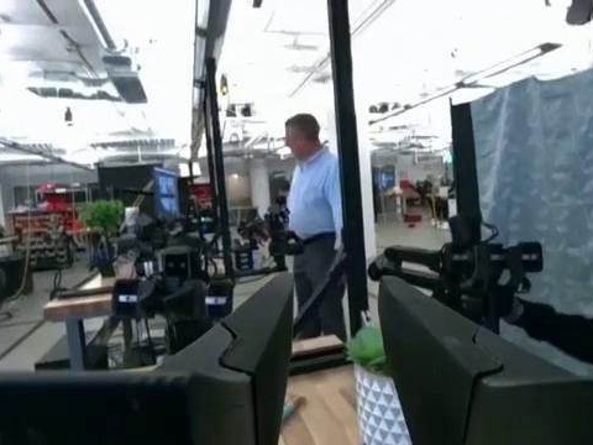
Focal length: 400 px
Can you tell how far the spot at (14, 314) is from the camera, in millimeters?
5062mm
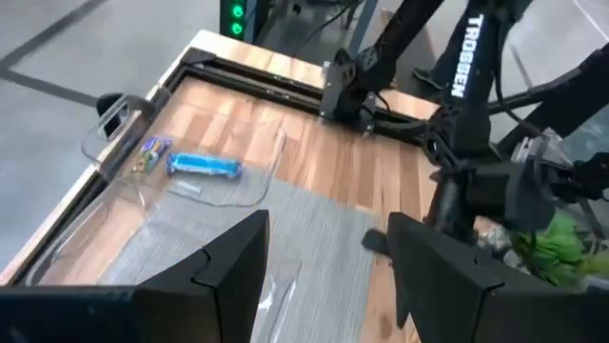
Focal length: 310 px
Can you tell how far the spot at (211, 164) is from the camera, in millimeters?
537mm
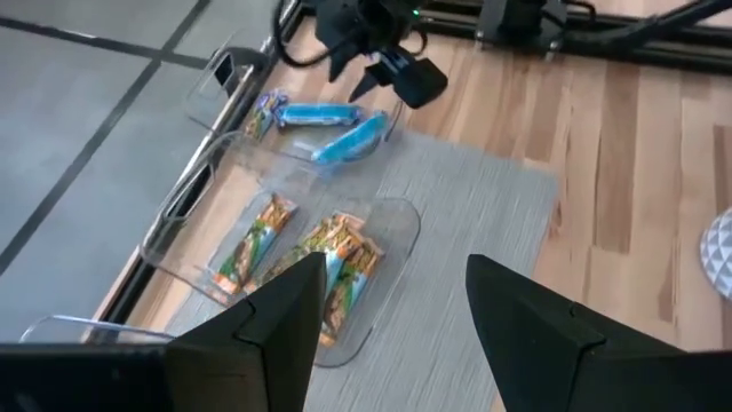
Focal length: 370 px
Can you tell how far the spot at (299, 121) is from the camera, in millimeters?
542mm
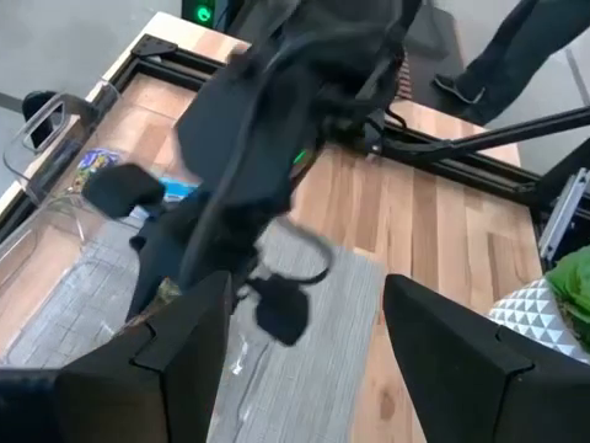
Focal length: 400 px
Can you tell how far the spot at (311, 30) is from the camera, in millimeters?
238mm
